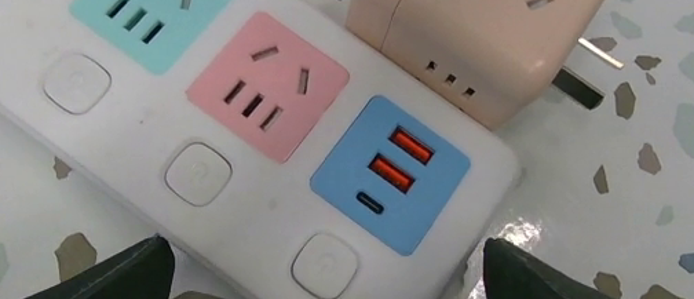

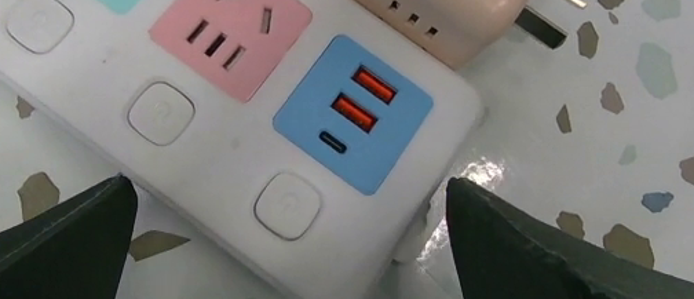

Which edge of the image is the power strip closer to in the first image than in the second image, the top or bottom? bottom
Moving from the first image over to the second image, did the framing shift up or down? down
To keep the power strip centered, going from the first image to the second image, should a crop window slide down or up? up
